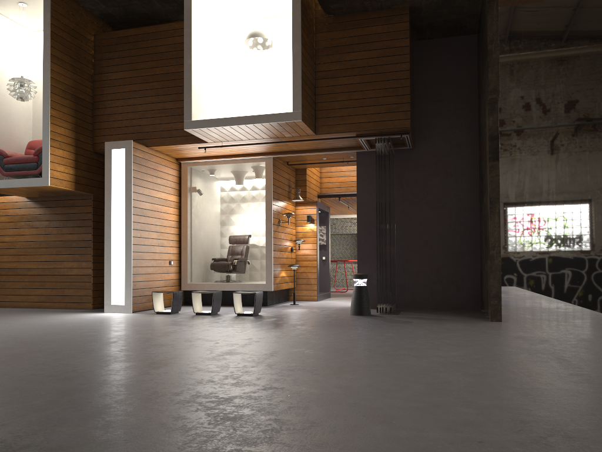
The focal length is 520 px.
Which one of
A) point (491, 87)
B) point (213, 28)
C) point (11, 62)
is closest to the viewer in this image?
point (491, 87)

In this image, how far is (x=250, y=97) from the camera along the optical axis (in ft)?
33.1

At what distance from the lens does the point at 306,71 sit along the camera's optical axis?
8.39 metres

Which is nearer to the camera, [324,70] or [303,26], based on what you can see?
[303,26]

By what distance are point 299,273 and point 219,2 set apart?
5.84 m

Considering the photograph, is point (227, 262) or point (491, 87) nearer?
point (491, 87)

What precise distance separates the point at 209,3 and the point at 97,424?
8.38m

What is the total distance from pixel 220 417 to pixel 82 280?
321 inches

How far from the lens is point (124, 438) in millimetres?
2532

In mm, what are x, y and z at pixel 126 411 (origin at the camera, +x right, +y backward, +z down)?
(-1002, -2993, 917)

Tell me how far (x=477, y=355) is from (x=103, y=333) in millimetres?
4381

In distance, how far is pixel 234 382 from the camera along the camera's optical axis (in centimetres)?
373

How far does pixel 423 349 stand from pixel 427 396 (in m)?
1.84

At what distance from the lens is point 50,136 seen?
9.00m

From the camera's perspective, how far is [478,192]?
9.54 metres

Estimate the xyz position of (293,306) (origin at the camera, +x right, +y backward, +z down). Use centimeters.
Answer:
(-15, -1058, 110)

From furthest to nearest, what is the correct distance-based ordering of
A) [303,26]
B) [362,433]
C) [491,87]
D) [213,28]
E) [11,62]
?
1. [11,62]
2. [213,28]
3. [303,26]
4. [491,87]
5. [362,433]

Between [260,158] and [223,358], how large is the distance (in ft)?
21.2

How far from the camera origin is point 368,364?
4.39m

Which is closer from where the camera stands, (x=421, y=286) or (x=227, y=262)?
(x=421, y=286)

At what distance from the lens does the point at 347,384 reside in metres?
3.64

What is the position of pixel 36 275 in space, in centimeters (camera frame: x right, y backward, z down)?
(-527, -1037, 47)

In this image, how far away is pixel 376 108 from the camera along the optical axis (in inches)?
341
